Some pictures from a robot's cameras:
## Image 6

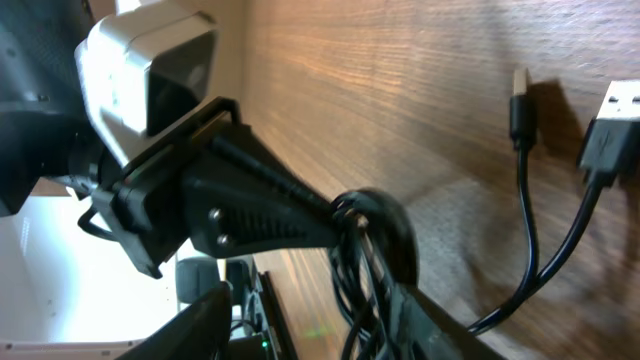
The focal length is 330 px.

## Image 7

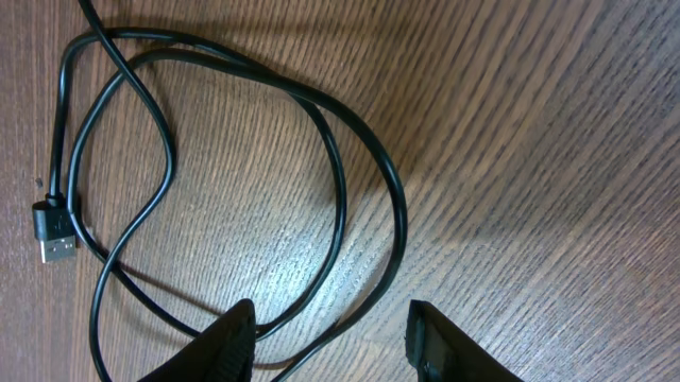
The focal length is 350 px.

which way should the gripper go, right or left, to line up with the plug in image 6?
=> Right
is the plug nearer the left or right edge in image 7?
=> Left
